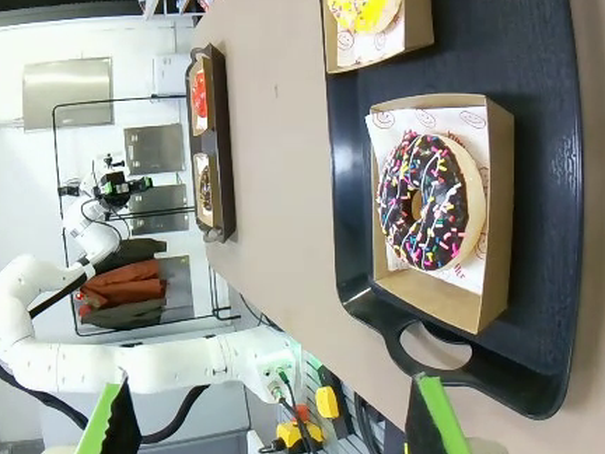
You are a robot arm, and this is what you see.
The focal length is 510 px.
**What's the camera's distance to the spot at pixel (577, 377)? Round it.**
27 cm

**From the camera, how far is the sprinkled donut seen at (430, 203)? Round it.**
33 cm

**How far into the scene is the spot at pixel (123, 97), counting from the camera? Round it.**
406 cm

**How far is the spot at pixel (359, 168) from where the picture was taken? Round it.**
47 cm

